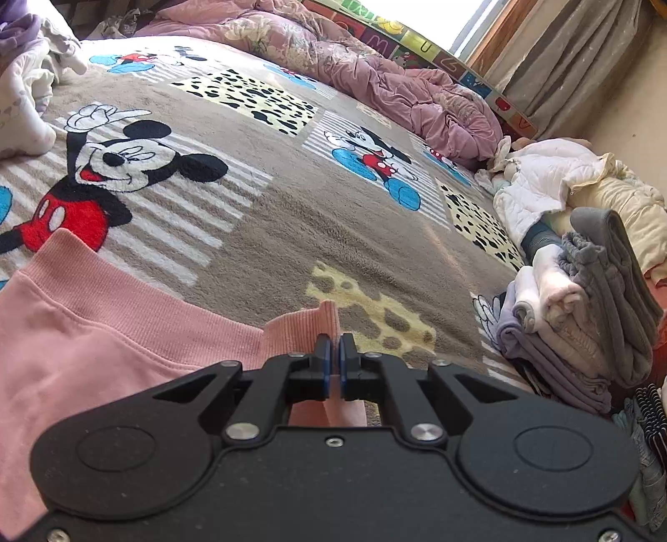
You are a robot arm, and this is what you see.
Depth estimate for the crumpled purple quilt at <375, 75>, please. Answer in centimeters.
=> 108.1 centimeters
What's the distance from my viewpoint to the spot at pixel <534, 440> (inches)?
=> 1.9 inches
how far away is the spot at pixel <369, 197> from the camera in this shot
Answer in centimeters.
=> 45.8 centimeters
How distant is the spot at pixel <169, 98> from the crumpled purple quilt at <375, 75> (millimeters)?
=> 951 millimeters
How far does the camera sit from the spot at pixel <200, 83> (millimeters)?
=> 504 millimeters
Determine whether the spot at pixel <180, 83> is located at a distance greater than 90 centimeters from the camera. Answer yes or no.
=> No
